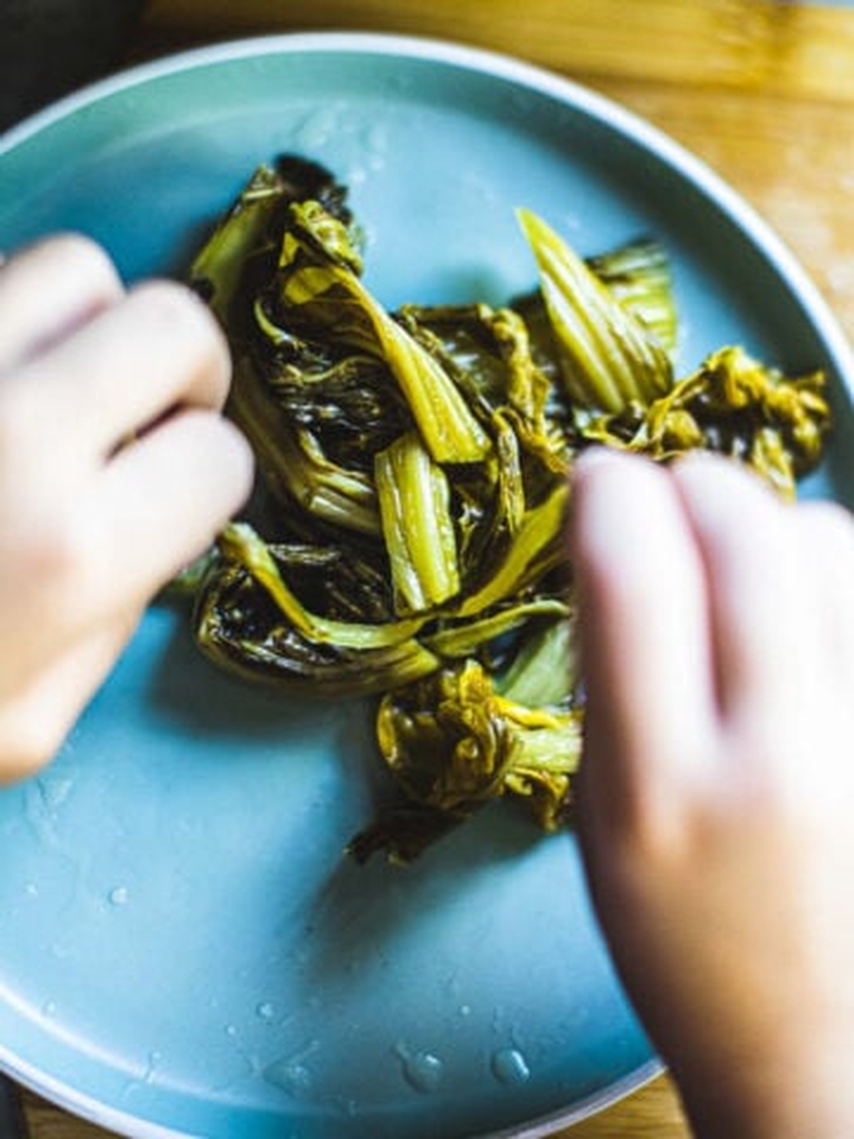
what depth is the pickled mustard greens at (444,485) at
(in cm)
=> 45.0 centimetres
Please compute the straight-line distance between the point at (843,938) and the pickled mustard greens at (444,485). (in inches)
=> 6.0 inches
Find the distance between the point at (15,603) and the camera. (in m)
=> 0.329 metres
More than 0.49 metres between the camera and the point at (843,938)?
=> no
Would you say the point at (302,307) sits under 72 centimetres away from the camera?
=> yes
